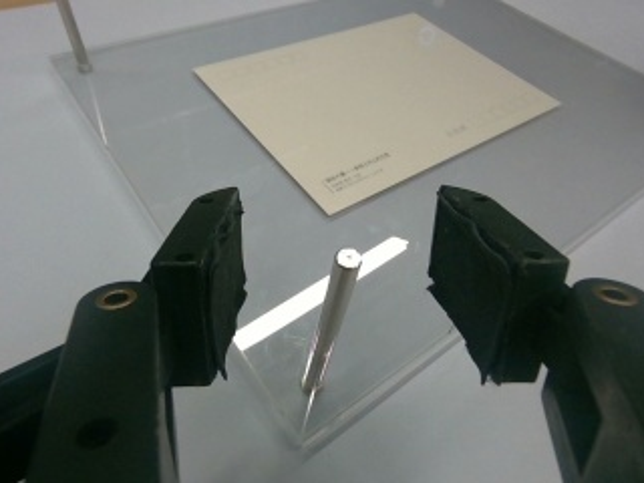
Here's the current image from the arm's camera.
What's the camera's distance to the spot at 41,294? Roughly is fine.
About 15 centimetres.
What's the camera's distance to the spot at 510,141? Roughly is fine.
About 25 centimetres.
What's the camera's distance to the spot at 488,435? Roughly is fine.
About 14 centimetres.
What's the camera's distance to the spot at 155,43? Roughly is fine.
About 27 centimetres.
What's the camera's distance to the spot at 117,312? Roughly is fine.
About 7 centimetres.
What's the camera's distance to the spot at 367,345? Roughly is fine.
About 16 centimetres.
